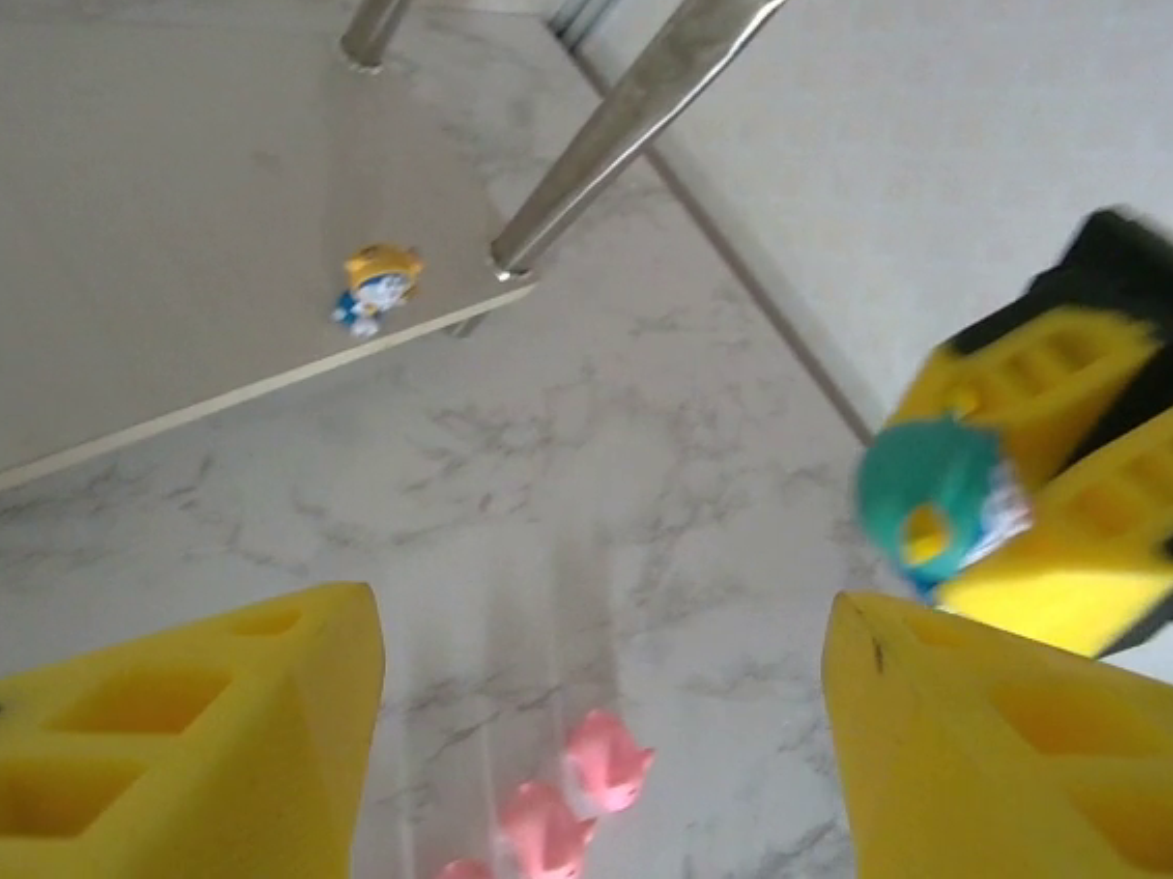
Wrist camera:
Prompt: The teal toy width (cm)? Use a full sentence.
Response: From the image, the width of the teal toy is estimated at 2.6 cm.

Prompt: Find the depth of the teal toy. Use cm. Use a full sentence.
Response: Seen from the camera, the teal toy lies at a depth of 13.2 cm.

